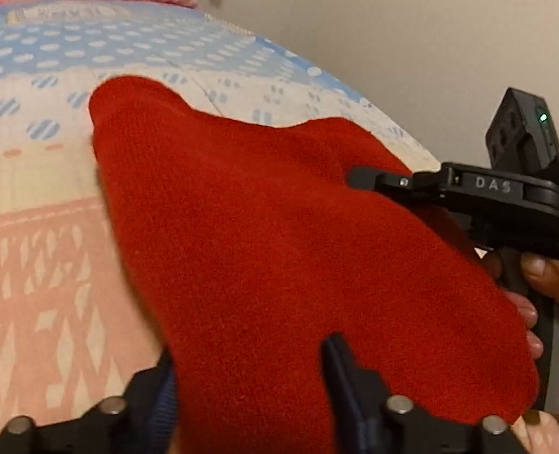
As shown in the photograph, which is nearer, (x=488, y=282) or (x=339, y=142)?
(x=488, y=282)

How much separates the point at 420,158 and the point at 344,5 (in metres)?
1.417

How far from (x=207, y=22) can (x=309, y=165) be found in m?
0.757

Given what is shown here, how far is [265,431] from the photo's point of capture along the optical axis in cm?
8.3

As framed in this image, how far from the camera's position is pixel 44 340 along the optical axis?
10.2 centimetres

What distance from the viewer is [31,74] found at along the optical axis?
25.7cm

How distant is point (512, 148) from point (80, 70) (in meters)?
0.412

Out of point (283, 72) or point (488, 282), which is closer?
point (488, 282)

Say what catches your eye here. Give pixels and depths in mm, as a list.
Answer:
- red knitted garment [265, 239]: 132 mm

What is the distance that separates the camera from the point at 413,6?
1.171 meters

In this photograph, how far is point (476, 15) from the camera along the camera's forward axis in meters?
0.974

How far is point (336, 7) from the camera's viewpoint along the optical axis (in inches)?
57.83

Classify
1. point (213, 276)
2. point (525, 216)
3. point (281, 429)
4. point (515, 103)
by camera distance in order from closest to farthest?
point (281, 429) < point (213, 276) < point (525, 216) < point (515, 103)

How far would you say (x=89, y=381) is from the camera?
3.91 inches

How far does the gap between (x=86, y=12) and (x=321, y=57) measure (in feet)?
4.416

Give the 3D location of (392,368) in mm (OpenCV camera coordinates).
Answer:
(50, 60, 128)

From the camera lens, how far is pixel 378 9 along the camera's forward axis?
130.3cm

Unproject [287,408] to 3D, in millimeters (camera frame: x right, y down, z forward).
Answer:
(3, 53, 88)
